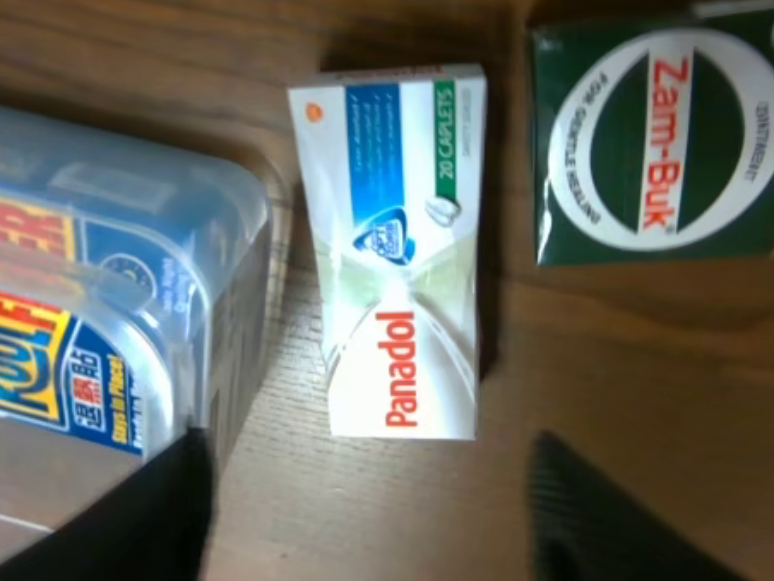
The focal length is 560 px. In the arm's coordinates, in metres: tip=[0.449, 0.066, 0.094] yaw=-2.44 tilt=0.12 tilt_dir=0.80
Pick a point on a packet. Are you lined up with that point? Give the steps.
Packet: pixel (387, 124)
Going straight down, the gripper lands at: (401, 279)
Offset right in the picture ≈ -0.004 m
Offset up in the picture ≈ 0.044 m
Picture right, in the arm's axes = (cos(yaw), sin(yaw)) = (cos(-2.44), sin(-2.44)) = (-0.764, -0.645)
Picture up, in the arm's axes = (-sin(yaw), cos(yaw)) = (0.645, -0.764)
Move = offset right × picture right + offset up × picture up = -0.004 × (-0.764, -0.645) + 0.044 × (0.645, -0.764) = (0.031, -0.031) m
New position = tip + move = (0.449, 0.066) + (0.031, -0.031) = (0.480, 0.035) m
Distance to move = √(0.031² + (-0.031)²) = 0.044 m
Lined up (within 0.02 m)? 0.044 ≥ 0.02, so no
